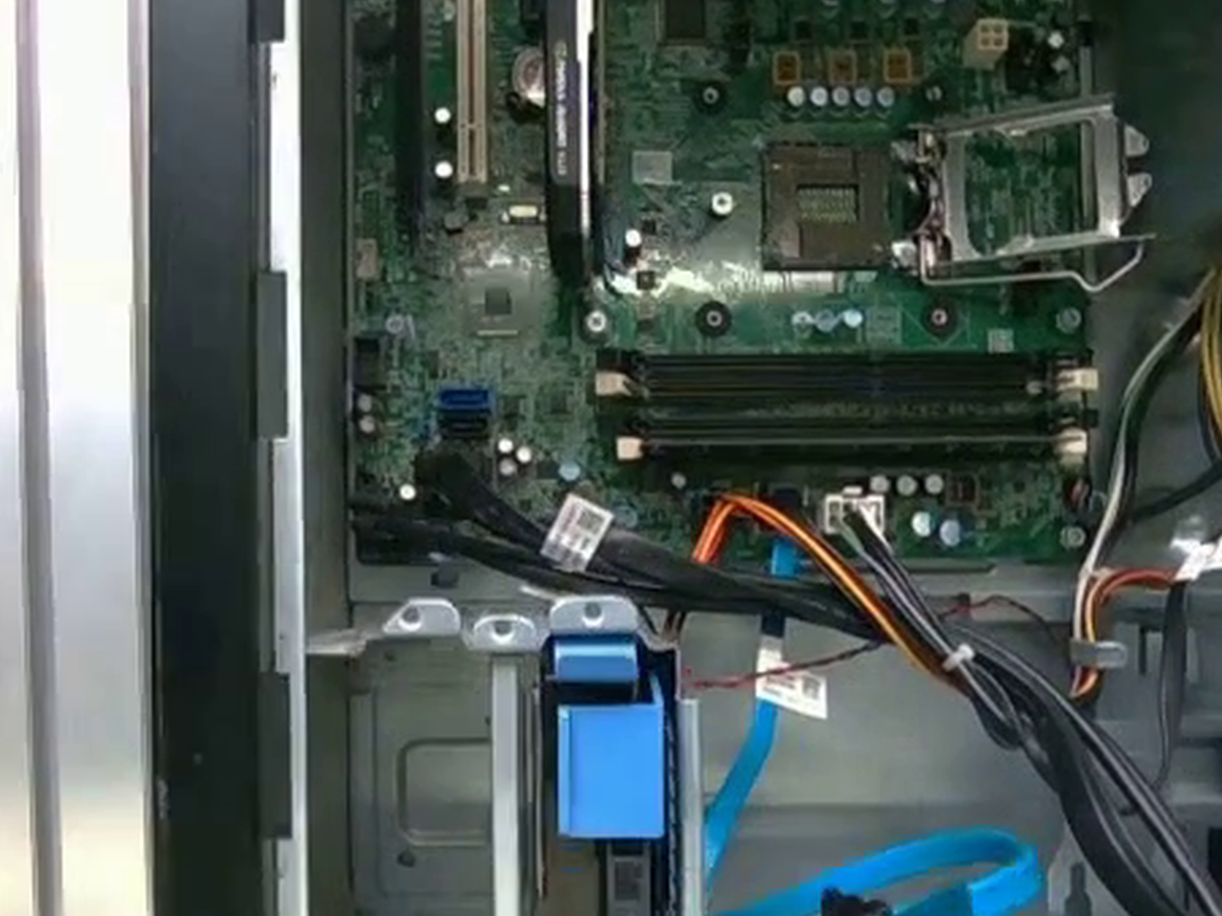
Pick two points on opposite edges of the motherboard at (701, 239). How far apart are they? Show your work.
Real size ≈ 23.0 cm
Opposite edges: (353, 239), (1074, 239)
Size in the image = 1074 - 353 = 721 px
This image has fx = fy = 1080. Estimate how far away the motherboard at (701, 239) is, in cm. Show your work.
Depth = focal length × real size / size in the image = 1080 × 23.0 / 721 = 34.5 cm
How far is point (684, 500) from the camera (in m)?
0.35
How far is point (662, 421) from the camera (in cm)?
34.3
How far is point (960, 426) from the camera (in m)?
0.34
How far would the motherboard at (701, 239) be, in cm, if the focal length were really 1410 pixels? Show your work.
Depth = focal length × real size / size in the image = 1410 × 23.0 / 721 = 45.0 cm
